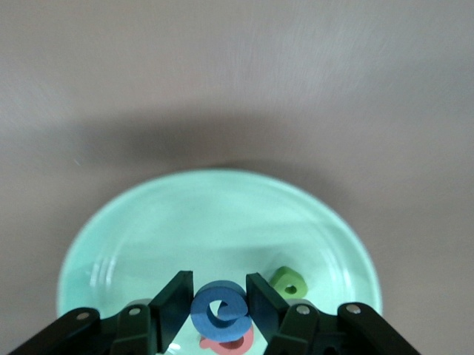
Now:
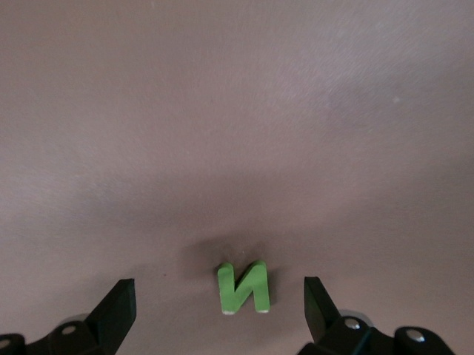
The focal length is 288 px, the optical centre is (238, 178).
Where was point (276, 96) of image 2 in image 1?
out of view
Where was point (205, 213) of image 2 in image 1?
out of view
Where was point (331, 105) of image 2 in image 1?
out of view
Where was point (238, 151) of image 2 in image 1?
out of view
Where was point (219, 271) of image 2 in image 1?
out of view
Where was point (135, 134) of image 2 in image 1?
out of view
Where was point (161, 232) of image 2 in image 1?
out of view
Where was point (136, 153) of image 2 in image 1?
out of view
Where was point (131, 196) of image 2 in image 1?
out of view
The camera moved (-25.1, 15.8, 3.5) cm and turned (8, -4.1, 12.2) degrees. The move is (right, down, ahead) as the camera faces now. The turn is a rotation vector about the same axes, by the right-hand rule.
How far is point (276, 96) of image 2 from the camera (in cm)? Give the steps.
Match in image 1: out of view, so can't triangulate
Depth by eye ≈ 16.4 cm
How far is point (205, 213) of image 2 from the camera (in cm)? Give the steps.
Match in image 1: out of view, so can't triangulate
Depth by eye ≈ 17.5 cm
